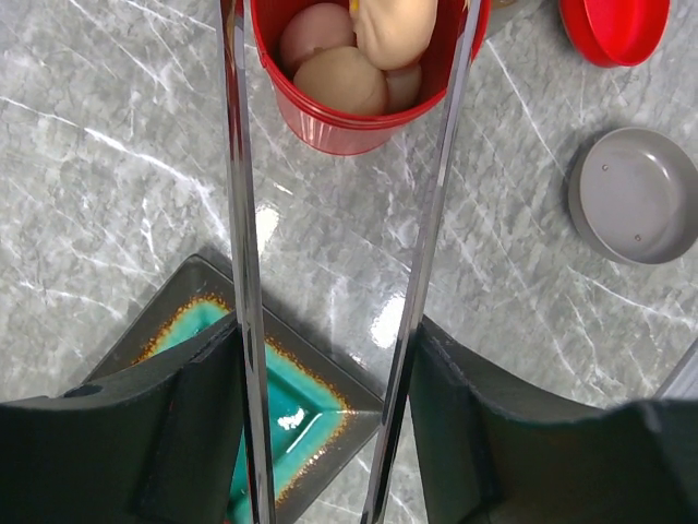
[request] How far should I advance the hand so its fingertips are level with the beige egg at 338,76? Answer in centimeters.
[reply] 15.9 centimeters.
